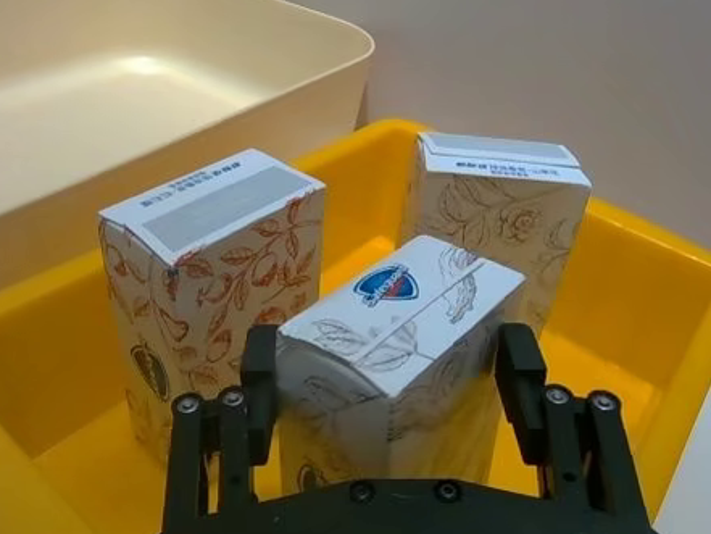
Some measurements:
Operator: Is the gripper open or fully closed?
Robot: Open, with a box between its fingers
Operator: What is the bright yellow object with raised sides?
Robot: It is a plastic bin holding some boxes.
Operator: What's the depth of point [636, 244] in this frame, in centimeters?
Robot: Point [636, 244] sits 26.4 centimetres from the camera.
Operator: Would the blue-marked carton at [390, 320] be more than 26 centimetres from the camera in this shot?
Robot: No.
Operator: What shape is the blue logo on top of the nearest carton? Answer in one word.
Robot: Shield
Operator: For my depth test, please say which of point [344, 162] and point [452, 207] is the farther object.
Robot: Of point [344, 162] and point [452, 207], the camera is farther from point [344, 162].
